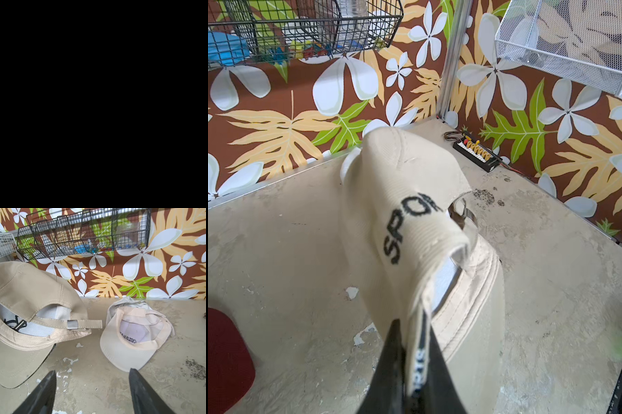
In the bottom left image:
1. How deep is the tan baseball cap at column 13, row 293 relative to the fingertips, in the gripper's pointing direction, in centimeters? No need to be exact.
~13 centimeters
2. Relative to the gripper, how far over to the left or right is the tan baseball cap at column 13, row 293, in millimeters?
left: 138 millimeters
